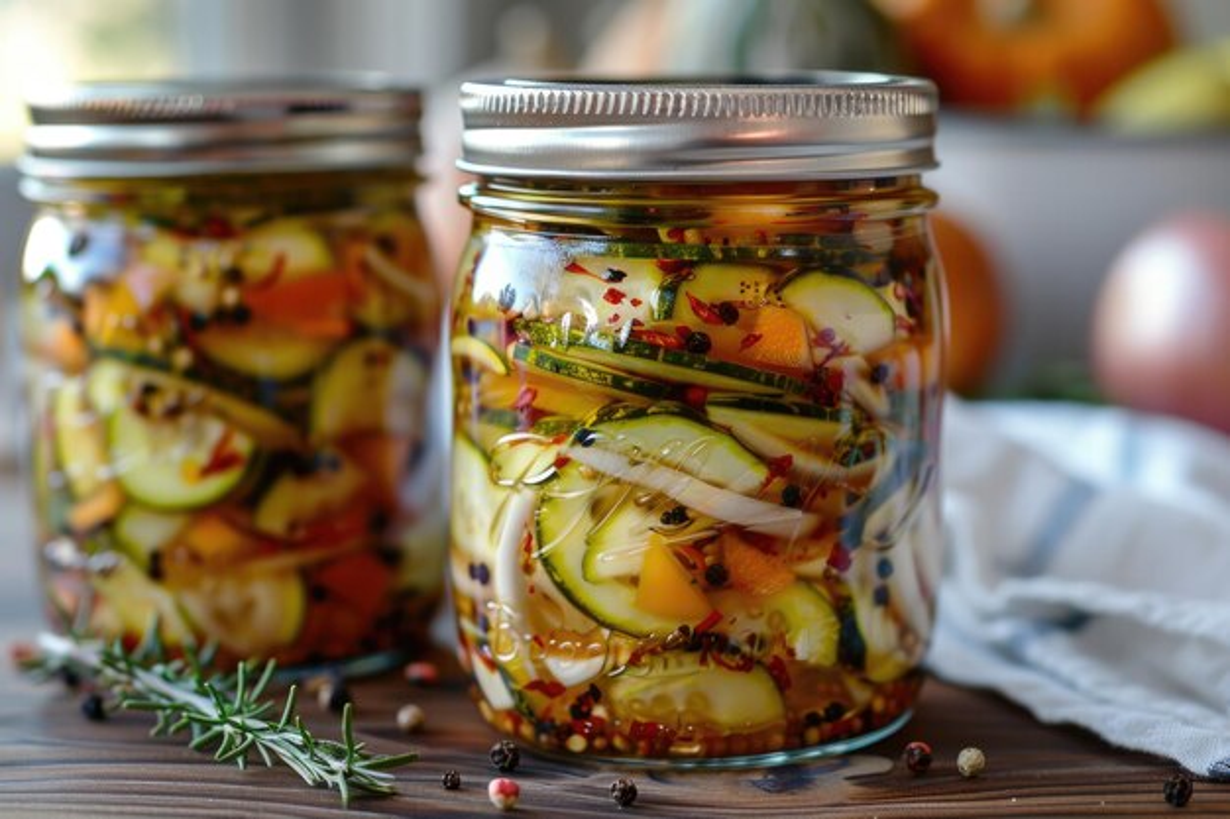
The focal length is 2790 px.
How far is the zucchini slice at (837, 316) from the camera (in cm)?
49.1
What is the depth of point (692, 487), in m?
0.485
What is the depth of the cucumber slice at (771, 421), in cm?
48.6
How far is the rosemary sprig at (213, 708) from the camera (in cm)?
51.5
